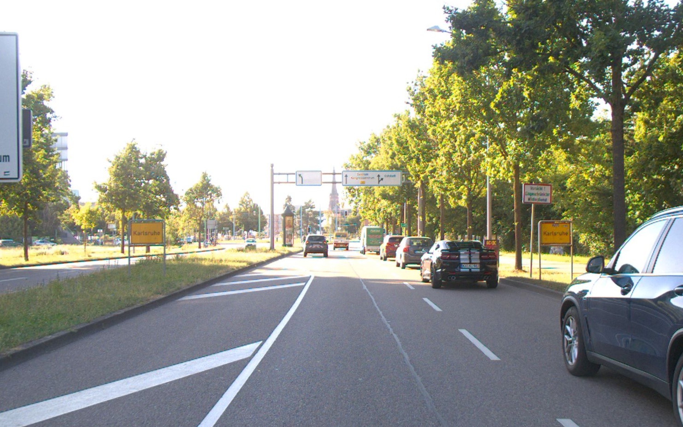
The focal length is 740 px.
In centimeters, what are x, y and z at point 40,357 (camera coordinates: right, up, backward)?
(-367, -167, -919)

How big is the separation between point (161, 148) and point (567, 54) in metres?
64.8

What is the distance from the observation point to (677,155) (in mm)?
31622

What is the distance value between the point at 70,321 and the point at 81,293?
5922 mm

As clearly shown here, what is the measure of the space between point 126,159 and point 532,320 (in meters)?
58.4

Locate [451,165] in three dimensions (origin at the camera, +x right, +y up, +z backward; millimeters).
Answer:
(5533, 2299, -37161)

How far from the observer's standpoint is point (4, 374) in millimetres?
8132

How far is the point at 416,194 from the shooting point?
221ft

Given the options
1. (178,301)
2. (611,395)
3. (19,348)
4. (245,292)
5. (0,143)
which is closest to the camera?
(611,395)

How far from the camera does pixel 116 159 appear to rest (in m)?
67.1

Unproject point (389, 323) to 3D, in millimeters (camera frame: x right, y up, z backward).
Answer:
(835, -1842, -13009)

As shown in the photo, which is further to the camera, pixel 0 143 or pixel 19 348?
pixel 0 143

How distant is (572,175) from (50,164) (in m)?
34.4

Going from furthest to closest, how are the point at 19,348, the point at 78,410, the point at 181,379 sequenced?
the point at 19,348, the point at 181,379, the point at 78,410

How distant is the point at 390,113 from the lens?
56.9 m

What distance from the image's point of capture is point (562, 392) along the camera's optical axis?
23.7 feet

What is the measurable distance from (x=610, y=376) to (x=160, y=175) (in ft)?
237

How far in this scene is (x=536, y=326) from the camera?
40.8ft

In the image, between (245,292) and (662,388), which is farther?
(245,292)

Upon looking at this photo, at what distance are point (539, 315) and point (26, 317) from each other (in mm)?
9018

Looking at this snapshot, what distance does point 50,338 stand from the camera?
9.98m

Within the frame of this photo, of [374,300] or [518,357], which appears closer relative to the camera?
[518,357]

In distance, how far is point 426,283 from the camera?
2300 cm
